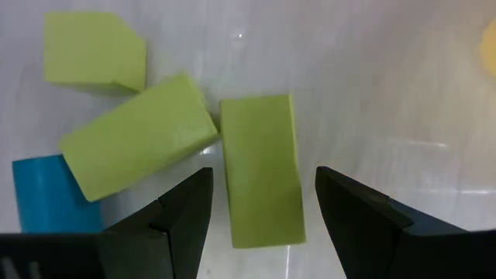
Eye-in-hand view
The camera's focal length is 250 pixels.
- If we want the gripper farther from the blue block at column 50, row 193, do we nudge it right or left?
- right
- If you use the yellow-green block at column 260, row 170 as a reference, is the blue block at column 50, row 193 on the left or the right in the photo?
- left
